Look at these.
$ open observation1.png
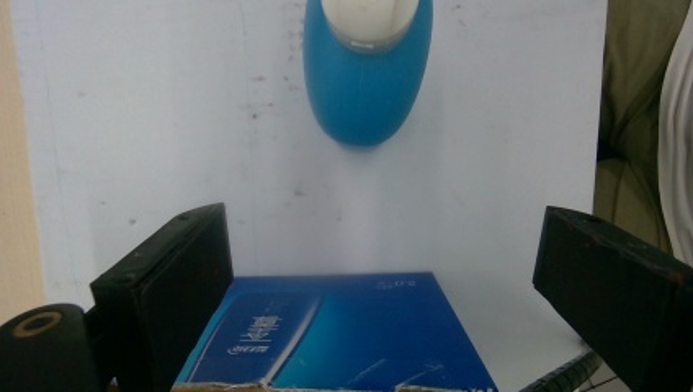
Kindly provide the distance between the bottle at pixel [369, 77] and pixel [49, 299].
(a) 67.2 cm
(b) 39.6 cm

b

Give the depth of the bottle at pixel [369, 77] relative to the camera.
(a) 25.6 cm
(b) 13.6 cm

b

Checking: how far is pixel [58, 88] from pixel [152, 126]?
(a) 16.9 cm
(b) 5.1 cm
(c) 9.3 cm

c

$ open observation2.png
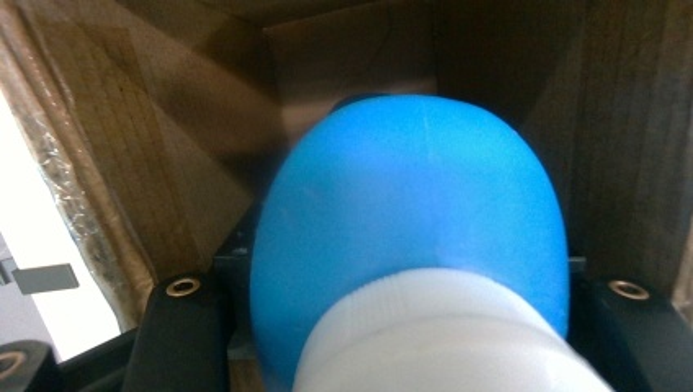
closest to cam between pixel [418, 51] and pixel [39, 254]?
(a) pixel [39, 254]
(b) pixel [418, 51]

b

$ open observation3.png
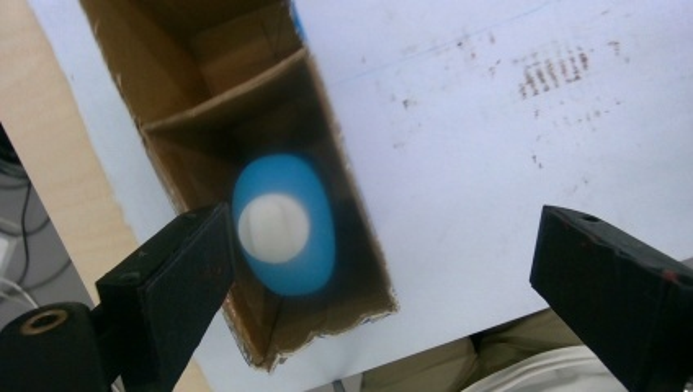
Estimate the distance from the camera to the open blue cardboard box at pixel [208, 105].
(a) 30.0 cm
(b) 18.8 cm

b

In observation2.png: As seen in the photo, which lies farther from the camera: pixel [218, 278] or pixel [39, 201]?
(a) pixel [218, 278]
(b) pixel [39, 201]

b

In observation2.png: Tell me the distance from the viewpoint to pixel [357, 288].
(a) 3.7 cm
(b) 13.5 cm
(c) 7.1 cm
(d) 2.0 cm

c

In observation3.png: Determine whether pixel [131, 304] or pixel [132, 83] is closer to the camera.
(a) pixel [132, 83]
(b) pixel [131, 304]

b

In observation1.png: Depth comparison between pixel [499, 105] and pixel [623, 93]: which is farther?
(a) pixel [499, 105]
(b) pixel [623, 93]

b

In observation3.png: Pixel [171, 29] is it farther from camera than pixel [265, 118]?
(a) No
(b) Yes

a

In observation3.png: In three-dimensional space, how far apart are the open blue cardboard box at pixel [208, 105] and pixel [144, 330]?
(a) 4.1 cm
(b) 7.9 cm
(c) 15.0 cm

c

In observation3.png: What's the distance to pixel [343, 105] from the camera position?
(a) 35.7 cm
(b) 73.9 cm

a

